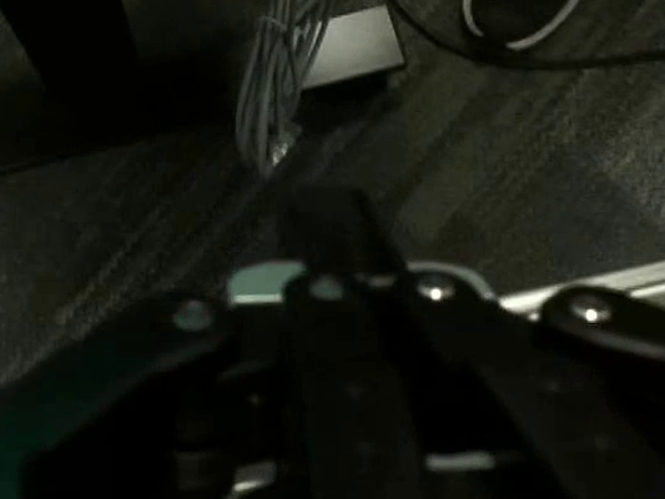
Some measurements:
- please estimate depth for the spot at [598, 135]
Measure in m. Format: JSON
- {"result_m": 1.048}
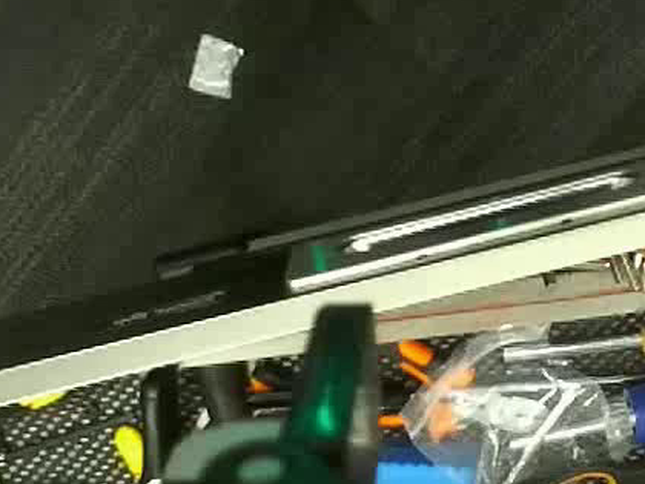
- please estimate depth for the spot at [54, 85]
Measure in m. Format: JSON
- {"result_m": 1.353}
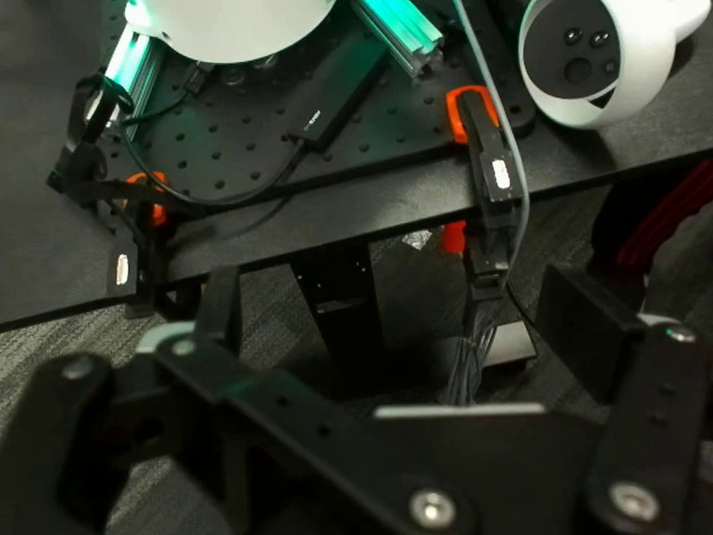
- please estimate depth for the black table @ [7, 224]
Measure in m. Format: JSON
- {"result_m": 0.449}
